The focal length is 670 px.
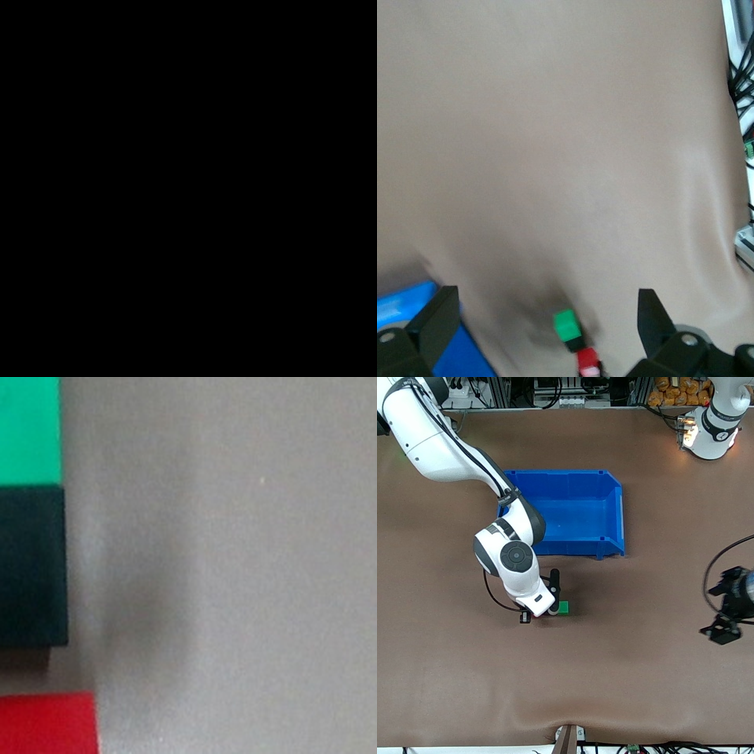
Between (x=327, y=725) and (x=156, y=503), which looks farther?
(x=327, y=725)

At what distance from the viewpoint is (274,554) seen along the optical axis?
19.0 cm

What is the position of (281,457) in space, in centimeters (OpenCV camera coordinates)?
(2.4, -2.8, 18.7)

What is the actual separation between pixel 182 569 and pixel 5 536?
0.065m

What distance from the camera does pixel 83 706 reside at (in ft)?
0.484

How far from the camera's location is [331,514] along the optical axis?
19.3cm

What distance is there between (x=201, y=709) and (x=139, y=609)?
0.035 m

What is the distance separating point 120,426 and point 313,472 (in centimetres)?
5.4

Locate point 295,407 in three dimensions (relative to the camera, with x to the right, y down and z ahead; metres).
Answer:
(0.027, -0.041, 0.186)

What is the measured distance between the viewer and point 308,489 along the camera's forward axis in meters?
0.190

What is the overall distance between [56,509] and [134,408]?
0.174 feet

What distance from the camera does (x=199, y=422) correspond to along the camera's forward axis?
7.07 inches

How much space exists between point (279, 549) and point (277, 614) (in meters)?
0.018

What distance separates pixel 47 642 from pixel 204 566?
0.062 meters

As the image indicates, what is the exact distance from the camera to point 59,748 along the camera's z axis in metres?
0.134

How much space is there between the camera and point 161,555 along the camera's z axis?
0.597ft

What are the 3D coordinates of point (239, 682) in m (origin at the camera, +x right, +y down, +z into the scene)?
(0.014, 0.033, 0.193)

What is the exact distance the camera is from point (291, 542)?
191 mm

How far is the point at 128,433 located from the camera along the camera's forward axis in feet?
0.574
